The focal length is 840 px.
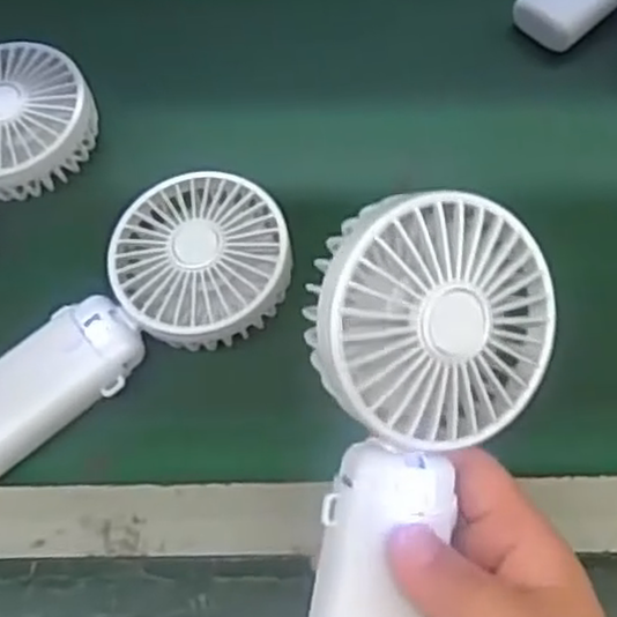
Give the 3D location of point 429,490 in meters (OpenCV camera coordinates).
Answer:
(0.043, 0.061, 0.304)

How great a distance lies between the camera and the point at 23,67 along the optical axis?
46.5cm

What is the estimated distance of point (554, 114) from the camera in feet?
1.869

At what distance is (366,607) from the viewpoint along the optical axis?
11.85 inches

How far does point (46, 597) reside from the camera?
38.4cm

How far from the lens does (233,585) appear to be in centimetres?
38.4

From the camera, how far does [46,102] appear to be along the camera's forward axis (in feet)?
1.506

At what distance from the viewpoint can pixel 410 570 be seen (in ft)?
0.943

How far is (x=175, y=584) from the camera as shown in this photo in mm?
383

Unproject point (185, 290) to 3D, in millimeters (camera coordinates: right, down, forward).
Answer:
(-59, -11, 411)

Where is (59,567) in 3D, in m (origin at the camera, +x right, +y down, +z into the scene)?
(-0.106, 0.108, 0.389)

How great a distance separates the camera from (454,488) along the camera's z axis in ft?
1.012
